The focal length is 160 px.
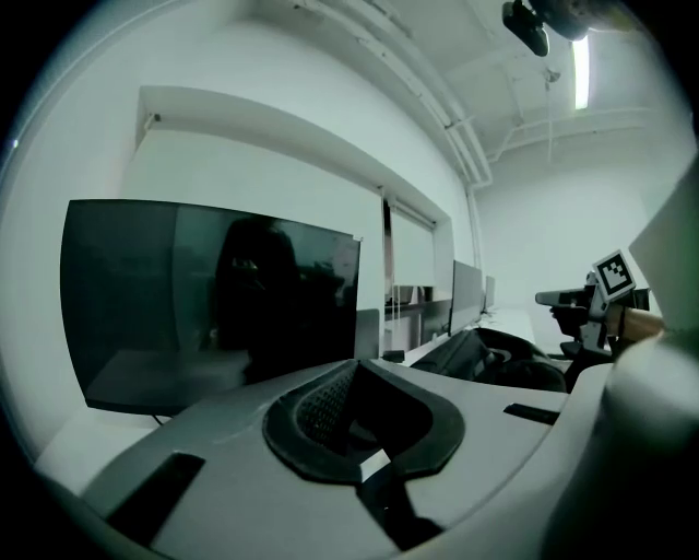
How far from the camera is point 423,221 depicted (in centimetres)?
142.0

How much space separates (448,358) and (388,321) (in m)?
0.879

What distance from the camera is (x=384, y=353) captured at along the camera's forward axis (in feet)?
2.102

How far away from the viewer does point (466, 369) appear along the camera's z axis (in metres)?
0.268

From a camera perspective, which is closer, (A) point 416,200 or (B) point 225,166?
(B) point 225,166

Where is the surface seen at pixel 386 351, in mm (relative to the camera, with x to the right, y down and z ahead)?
(145, 299, 651)

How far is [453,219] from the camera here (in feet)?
5.002

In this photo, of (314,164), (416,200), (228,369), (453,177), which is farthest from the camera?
(453,177)

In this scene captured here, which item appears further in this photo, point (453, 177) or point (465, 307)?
point (453, 177)

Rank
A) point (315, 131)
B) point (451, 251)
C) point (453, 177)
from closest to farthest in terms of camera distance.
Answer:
point (315, 131) < point (451, 251) < point (453, 177)

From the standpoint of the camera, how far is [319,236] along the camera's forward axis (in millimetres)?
331

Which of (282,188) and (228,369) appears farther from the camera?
(282,188)

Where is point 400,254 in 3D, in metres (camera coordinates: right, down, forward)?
(0.360, -0.191, 1.182)

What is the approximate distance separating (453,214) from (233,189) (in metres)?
1.902

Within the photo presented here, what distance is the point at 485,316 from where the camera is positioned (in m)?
1.557

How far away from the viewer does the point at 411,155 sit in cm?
104.7

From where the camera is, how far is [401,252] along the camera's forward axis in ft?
3.918

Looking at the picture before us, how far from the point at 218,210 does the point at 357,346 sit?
0.550 meters

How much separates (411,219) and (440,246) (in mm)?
459

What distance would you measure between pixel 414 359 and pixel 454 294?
1.173ft

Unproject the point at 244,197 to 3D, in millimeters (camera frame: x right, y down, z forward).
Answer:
(-409, -316, 527)

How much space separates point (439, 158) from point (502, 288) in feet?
6.525

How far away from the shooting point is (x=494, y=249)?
203.4cm
